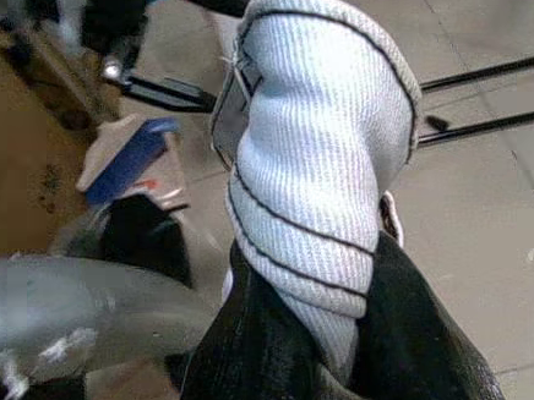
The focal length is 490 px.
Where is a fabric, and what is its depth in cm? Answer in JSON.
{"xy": [328, 136], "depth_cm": 6.5}
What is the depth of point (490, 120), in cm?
105.2
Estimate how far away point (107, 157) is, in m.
1.137
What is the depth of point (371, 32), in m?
0.069
